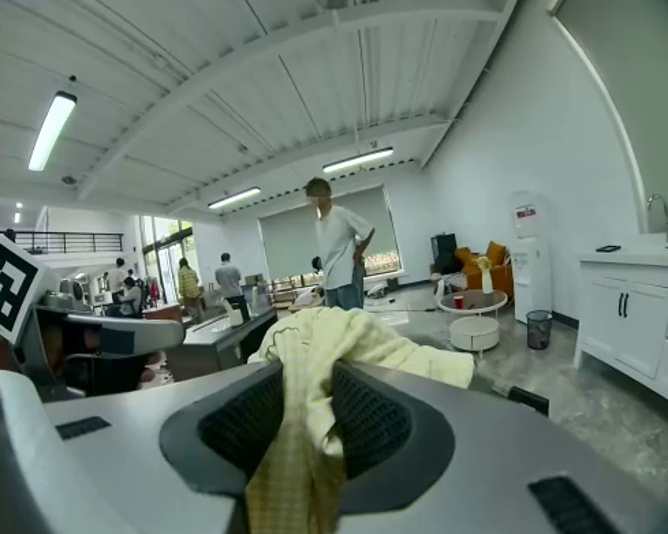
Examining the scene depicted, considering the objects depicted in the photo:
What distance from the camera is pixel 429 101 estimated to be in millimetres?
2270

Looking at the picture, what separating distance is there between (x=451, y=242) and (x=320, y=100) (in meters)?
3.222

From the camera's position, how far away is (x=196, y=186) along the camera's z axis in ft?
10.337

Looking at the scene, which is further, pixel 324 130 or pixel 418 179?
pixel 418 179

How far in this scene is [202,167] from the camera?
104.37 inches

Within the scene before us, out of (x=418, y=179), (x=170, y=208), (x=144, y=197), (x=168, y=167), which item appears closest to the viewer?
(x=168, y=167)

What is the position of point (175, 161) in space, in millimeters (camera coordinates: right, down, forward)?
(-2230, -1515, 2261)

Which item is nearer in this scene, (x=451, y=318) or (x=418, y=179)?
(x=451, y=318)

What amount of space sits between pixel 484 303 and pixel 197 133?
3408 mm

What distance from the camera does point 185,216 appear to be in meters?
3.815

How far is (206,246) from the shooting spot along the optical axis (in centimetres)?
507.9

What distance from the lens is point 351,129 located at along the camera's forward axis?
2.712 meters

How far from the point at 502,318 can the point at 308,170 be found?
3.900 m

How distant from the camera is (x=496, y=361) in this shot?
131.9cm

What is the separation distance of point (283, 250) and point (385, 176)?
2967 millimetres

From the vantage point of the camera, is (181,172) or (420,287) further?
(420,287)

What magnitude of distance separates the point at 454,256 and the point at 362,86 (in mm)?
2834

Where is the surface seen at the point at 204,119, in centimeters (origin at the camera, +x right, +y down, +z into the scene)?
(-140.1, -164.6, 172.8)

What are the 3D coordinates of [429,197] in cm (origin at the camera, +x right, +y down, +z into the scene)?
(211.3, -151.0, 425.4)

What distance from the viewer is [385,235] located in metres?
4.617

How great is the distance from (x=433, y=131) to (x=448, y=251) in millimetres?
2148

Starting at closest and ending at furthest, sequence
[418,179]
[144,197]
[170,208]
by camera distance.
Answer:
[144,197] < [170,208] < [418,179]

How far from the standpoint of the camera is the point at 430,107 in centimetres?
239.0
